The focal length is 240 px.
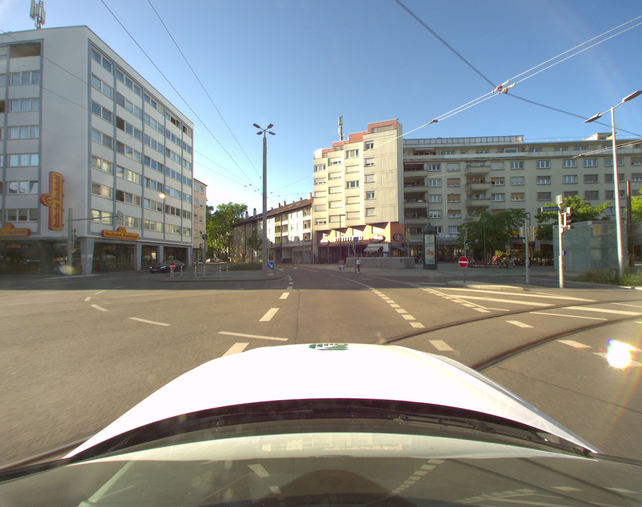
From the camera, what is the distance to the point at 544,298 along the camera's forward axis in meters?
9.01

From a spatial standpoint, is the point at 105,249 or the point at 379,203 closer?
the point at 105,249

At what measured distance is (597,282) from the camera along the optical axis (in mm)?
12339

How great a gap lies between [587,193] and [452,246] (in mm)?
24094

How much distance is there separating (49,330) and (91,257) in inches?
1063

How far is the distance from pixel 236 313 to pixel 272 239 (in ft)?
193

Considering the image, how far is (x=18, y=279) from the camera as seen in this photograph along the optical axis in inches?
839

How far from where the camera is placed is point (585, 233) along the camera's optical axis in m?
20.4

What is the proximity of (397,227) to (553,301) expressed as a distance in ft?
107

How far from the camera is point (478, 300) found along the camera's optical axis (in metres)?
8.58

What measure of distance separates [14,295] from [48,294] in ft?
4.10

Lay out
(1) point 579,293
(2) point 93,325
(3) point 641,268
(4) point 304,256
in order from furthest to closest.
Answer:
(4) point 304,256 → (3) point 641,268 → (1) point 579,293 → (2) point 93,325

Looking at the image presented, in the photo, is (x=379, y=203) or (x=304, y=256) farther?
(x=304, y=256)

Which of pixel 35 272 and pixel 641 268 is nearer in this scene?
pixel 641 268

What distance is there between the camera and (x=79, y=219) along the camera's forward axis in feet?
78.9

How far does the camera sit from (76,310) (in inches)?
272

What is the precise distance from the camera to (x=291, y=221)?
189ft

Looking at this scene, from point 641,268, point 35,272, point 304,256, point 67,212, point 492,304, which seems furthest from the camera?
point 304,256

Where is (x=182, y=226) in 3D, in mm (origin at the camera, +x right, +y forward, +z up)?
(-23268, 39115, 4092)

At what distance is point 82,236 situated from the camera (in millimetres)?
24036

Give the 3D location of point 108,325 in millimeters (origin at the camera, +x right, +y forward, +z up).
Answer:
(-5049, 5601, -1686)

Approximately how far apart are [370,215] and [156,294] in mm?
33654

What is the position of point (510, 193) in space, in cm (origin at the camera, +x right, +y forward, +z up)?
(3194, 4140, 997)
